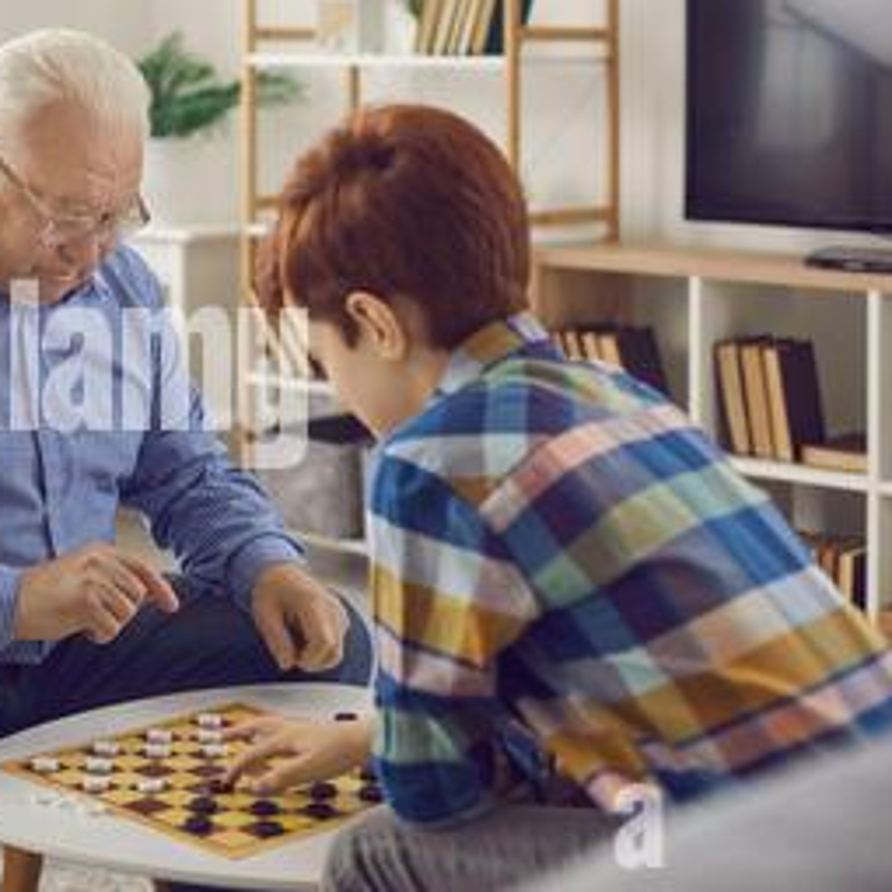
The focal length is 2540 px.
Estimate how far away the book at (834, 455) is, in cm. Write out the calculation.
Endpoints: (801, 452), (867, 452)
Physical size ~ 10.9 cm
Size in the image = 867 - 801 = 66 px
Distance = focal length * physical size / size in the image = 2540 * 10.9 / 66 = 419.5 cm
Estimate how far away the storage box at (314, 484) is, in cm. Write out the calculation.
Endpoints: (332, 413), (332, 539)
Physical size ~ 24.1 cm
Size in the image = 539 - 413 = 126 px
Distance = focal length * physical size / size in the image = 2540 * 24.1 / 126 = 485.8 cm
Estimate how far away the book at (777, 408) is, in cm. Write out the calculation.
Endpoints: (768, 342), (784, 462)
Physical size ~ 20.4 cm
Size in the image = sqrt((784 - 768)**2 + (462 - 342)**2) = 121 px
Distance = focal length * physical size / size in the image = 2540 * 20.4 / 121 = 428.2 cm
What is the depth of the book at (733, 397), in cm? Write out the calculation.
Endpoints: (724, 340), (739, 455)
Physical size ~ 19.9 cm
Size in the image = sqrt((739 - 724)**2 + (455 - 340)**2) = 116 px
Distance = focal length * physical size / size in the image = 2540 * 19.9 / 116 = 435.7 cm
